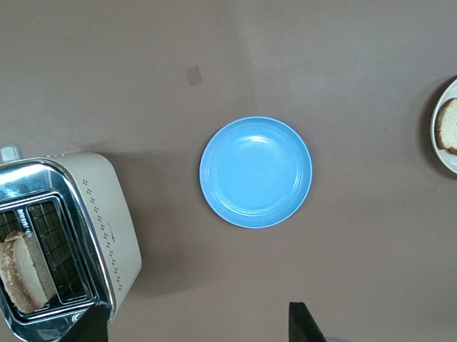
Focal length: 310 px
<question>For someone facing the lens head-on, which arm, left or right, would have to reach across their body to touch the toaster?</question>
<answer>left</answer>
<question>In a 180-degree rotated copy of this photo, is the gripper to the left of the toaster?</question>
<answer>yes</answer>
